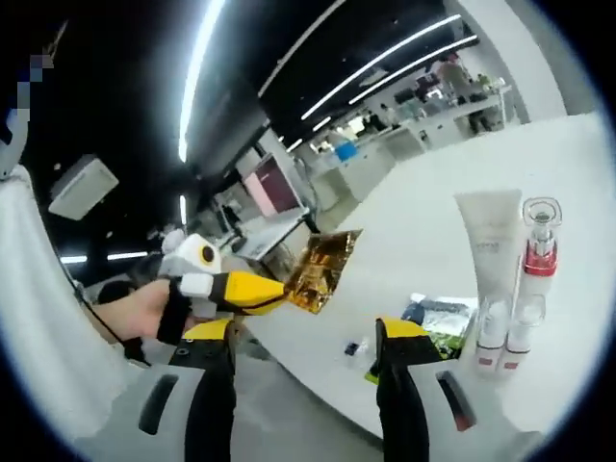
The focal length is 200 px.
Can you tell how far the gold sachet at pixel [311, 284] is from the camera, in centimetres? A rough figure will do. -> 14 cm
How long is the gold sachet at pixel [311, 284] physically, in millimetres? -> 59 mm
